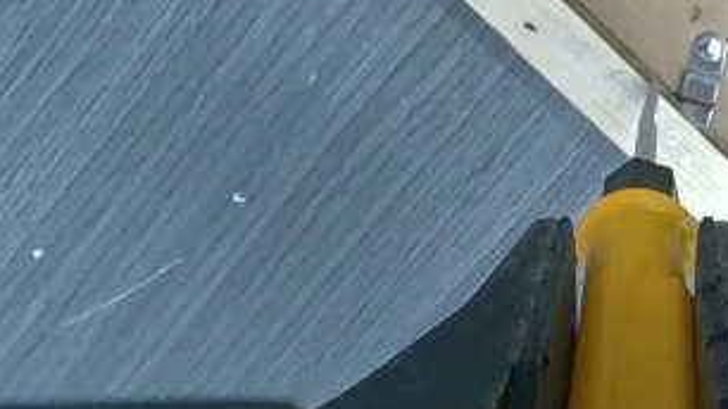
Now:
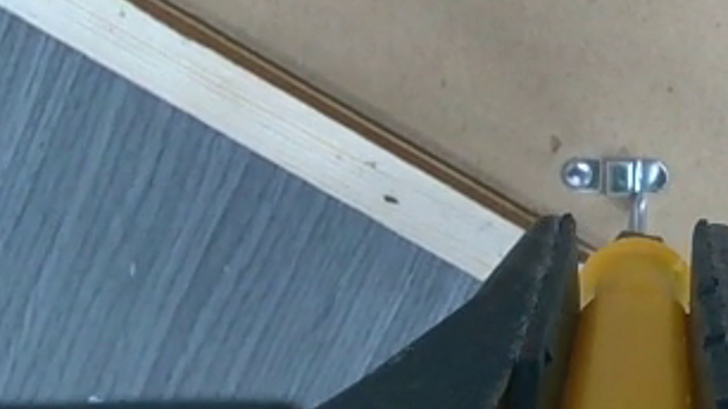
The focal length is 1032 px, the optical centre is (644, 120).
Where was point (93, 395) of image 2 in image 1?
[240, 192]
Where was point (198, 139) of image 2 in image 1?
out of view
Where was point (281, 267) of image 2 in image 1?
[457, 111]
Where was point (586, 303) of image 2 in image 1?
on the gripper
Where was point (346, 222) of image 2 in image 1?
[532, 82]
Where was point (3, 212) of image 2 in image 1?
out of view
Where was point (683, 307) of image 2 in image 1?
on the gripper
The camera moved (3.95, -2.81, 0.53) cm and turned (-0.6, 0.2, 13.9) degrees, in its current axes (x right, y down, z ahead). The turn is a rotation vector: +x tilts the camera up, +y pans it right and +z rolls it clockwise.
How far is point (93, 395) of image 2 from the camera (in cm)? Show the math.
Same point in image 1: (240, 192)
Lens distortion: small
With the camera's turn undone = (240, 192) rotated by (0.6, -0.2, -13.9) degrees = (264, 277)
Disparity in x = 264 - 93 = 171 px
Pixels from centre = 264 - 644 = -380 px
Depth = (focal length * move right - pixels from centre * move ahead) / disparity = (1032 * 3.95 - (-380) * 0.53) / 171 = (4076.4 - (-201.4)) / 171 = 4277.8 / 171 = 25.0 cm
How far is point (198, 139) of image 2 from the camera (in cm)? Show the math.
Same point in image 1: out of view, so can't triangulate
Depth ~ 23.1 cm
